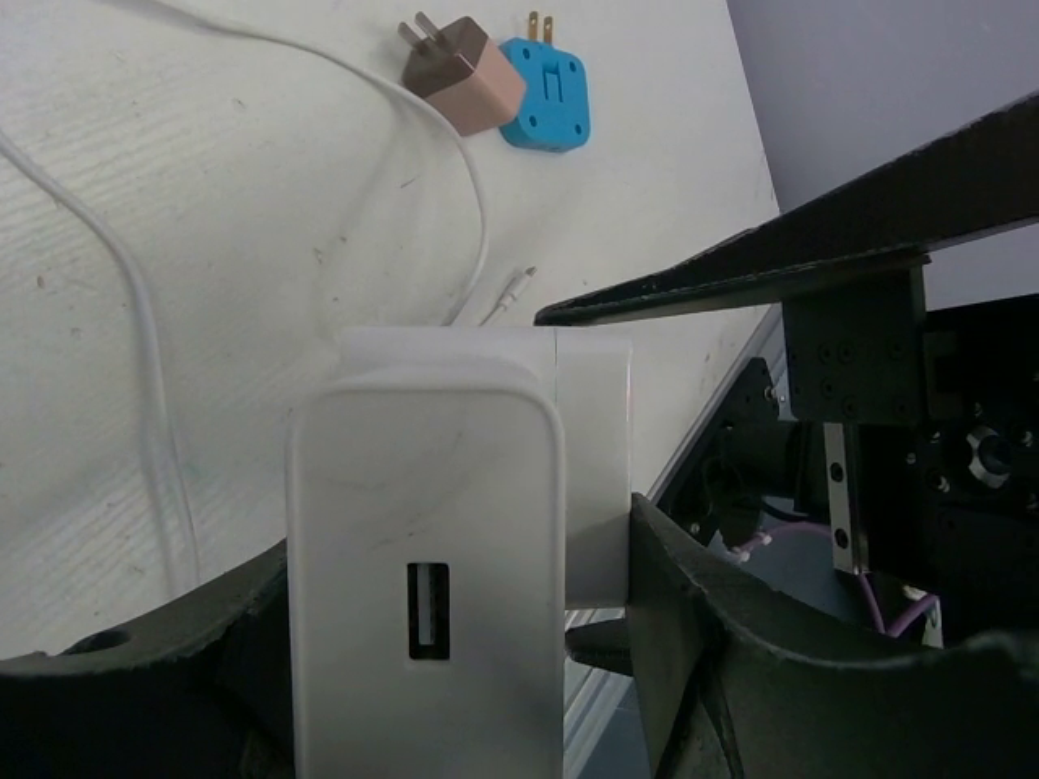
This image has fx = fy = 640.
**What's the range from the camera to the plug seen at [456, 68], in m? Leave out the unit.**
0.286

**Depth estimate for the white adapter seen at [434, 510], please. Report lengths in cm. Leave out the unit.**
7.8

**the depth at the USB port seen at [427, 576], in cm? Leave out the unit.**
8.0

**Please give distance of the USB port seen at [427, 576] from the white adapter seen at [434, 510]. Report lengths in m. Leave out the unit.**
0.009

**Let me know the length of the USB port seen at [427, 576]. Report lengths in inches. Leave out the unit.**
0.5

